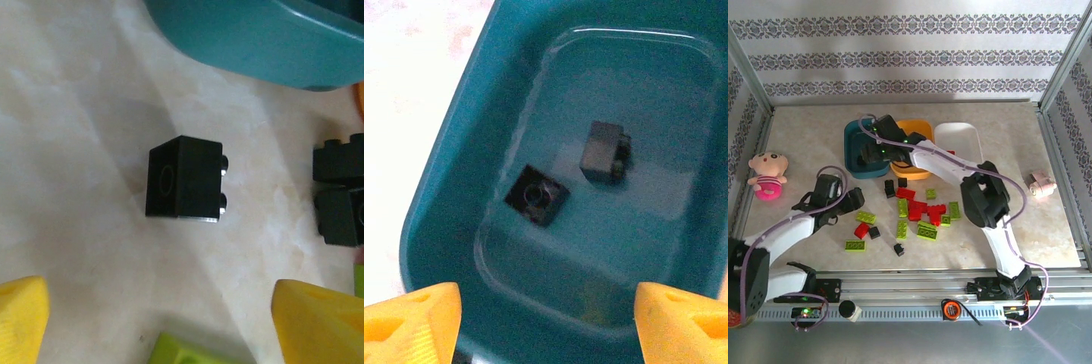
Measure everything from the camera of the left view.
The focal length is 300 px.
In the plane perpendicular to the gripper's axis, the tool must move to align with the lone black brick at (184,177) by zero inches right and one inch up.
